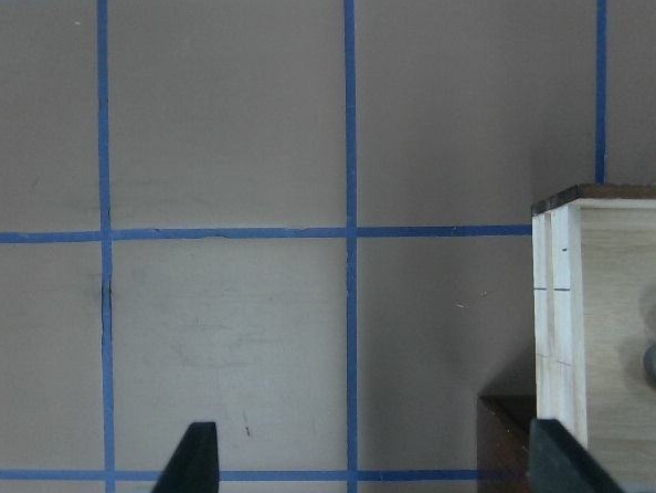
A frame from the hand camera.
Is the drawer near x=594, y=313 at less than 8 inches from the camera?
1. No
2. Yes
1

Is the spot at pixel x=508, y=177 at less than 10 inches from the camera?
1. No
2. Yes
1

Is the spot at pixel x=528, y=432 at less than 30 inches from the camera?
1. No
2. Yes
2

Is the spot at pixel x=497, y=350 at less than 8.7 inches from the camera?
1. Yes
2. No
2

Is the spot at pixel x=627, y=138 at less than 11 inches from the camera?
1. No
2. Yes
1

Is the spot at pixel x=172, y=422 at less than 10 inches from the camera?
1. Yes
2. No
2

